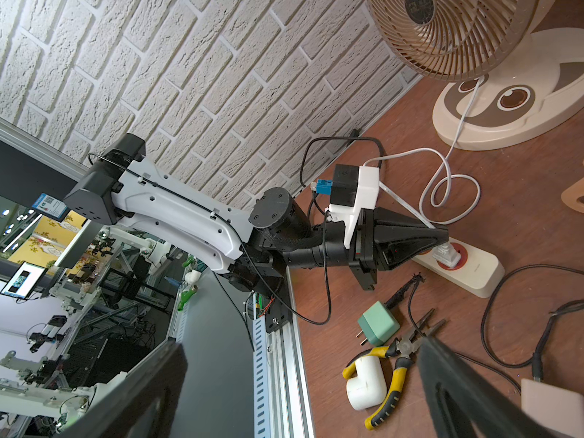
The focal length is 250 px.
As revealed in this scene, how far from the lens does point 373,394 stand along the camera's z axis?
0.31 m

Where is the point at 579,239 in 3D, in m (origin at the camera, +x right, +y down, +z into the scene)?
(0.306, 0.021, 0.247)

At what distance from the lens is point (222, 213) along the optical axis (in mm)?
378

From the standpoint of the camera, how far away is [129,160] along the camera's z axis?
13.97 inches

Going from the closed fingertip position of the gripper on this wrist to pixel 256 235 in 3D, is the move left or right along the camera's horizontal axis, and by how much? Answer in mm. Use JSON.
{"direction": "left", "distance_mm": 59}

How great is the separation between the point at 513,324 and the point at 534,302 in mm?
31

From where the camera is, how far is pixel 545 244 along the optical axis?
0.27m

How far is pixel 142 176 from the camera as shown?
35.4cm

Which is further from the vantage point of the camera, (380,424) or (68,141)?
(68,141)

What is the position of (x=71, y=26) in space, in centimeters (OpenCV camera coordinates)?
(-45.5, -37.1, 52.5)

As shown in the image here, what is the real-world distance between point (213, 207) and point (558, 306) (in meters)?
0.43

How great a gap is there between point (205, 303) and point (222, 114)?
564 millimetres

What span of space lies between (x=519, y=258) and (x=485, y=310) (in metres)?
0.07

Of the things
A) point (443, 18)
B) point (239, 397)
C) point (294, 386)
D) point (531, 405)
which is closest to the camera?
point (531, 405)

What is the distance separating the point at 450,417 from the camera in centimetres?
8.2

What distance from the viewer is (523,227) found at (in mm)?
289

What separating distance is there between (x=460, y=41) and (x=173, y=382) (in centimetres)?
41.5

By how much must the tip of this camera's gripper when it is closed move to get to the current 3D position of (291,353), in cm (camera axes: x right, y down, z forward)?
(-0.6, 18.8, 37.3)

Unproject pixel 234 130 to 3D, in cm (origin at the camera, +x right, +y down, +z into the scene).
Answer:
(-15.8, -22.8, 68.5)

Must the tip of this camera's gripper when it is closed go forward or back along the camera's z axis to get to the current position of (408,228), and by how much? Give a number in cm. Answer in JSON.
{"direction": "forward", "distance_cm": 17.7}

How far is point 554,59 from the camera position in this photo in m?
0.33

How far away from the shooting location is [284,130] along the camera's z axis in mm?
696

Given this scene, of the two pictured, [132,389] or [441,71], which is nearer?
[132,389]

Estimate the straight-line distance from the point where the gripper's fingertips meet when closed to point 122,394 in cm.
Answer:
5.8

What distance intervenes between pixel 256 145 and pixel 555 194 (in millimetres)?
628

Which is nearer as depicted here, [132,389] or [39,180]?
[132,389]

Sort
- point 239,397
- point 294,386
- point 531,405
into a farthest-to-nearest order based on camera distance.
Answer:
point 239,397 → point 294,386 → point 531,405
